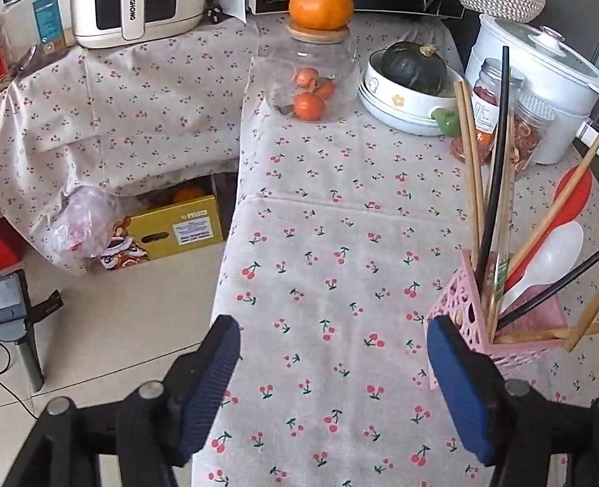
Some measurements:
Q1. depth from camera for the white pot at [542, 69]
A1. roughly 31.3 cm

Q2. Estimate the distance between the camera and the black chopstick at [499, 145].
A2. roughly 15.4 cm

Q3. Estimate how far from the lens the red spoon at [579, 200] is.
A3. roughly 16.5 cm

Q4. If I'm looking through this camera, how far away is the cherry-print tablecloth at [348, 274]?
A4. roughly 30.9 cm

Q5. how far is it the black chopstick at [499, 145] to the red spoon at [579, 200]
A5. roughly 8.0 cm

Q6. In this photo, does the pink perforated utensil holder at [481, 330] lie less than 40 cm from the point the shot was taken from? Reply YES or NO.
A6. YES

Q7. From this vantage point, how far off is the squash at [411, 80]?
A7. roughly 40.1 cm

